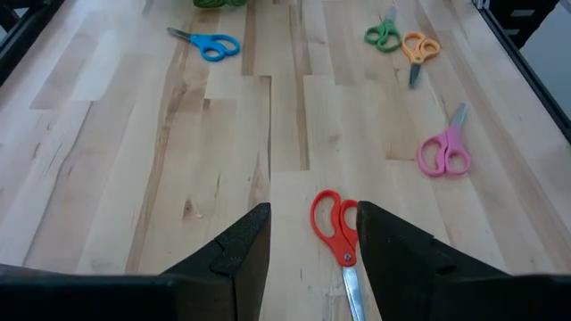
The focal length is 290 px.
The red scissors near (342, 242) is fixed. To meet it, should the blue scissors near (205, 41) go farther from the camera or closer to the camera? Reply with one of those two words. Format: JSON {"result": "closer"}
Against the red scissors near (342, 242), is the blue scissors near (205, 41) positioned right or left in this shot? Format: JSON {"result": "left"}
In the image, which vertical direction moves the gripper toward the blue scissors near (205, 41)? Format: JSON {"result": "up"}
would sliding the pink scissors near (449, 139) to the right take it further from the gripper? Format: JSON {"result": true}
On screen, must the red scissors near (342, 242) move down or up to reach the pink scissors near (449, 139)? Format: JSON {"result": "up"}
